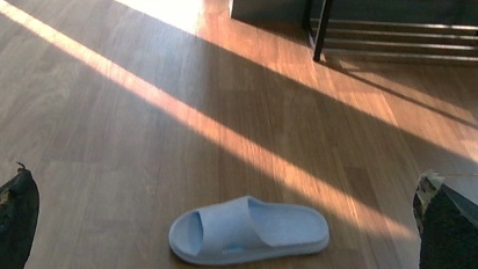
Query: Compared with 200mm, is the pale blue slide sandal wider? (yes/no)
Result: No
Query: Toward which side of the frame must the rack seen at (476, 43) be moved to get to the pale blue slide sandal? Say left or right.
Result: Left
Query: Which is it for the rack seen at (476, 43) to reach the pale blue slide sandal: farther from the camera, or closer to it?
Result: Closer
